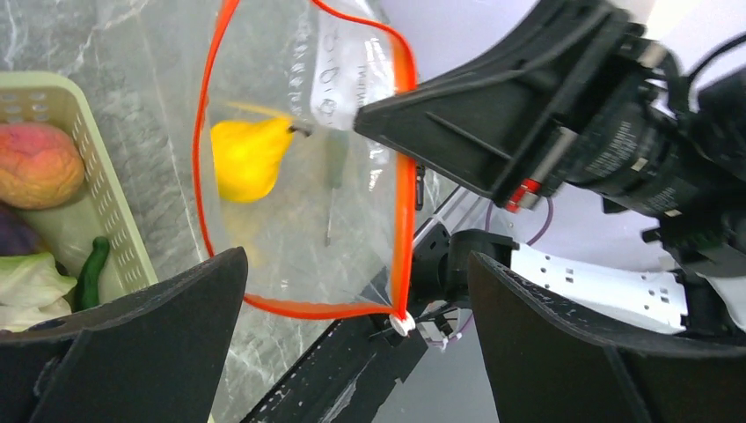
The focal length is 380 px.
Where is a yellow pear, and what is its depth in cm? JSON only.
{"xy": [246, 158], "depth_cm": 31.1}
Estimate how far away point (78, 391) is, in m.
0.06
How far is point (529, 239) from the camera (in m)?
0.74
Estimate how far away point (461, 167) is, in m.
0.20
